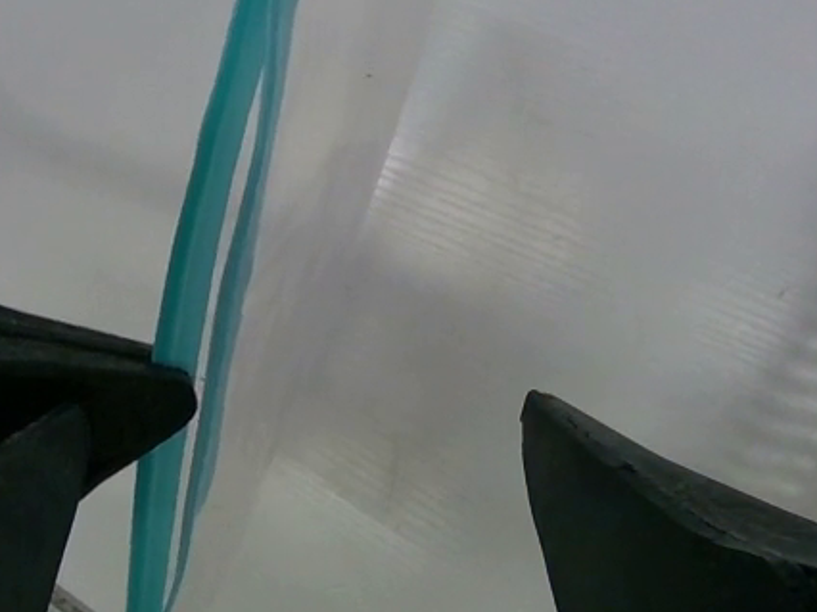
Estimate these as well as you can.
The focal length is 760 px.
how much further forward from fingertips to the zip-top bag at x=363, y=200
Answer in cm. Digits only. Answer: 18.2
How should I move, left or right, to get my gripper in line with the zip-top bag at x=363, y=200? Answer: right
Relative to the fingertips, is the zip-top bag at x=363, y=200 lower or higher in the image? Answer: higher
